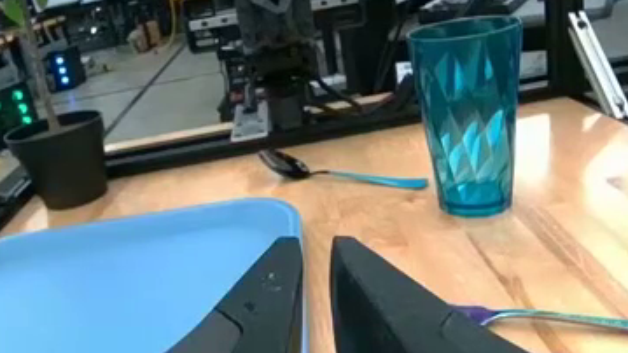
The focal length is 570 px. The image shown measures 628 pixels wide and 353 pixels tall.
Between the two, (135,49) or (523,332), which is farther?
(135,49)

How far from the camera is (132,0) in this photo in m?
5.735

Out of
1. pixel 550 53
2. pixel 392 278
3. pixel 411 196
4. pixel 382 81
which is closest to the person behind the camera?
pixel 392 278

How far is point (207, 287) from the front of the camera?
45.6 cm

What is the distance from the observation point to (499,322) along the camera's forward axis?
1.202ft

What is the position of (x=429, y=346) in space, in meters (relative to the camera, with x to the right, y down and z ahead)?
(0.013, 0.019, 0.066)

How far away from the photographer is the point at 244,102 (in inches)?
31.57

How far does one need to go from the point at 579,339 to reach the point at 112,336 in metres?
0.311

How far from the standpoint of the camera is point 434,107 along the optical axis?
474 millimetres

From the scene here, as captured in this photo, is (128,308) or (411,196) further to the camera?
(411,196)

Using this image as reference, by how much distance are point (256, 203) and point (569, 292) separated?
0.275 metres

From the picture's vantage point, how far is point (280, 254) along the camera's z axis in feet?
0.320

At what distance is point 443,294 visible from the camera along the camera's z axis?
40.1 cm

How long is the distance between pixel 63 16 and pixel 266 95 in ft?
17.814

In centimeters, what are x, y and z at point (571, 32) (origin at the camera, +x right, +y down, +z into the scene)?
(31.3, -17.7, 72.2)

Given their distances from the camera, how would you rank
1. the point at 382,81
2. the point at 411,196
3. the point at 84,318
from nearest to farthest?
the point at 84,318
the point at 411,196
the point at 382,81

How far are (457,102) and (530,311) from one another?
0.172m

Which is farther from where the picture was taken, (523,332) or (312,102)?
(312,102)

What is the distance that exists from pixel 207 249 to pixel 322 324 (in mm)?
168

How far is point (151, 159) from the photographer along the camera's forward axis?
29.40 inches

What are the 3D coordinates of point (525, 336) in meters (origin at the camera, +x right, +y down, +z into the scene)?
(0.125, 0.096, 0.351)

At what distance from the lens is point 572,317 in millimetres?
358

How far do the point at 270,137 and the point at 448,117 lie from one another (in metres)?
0.320
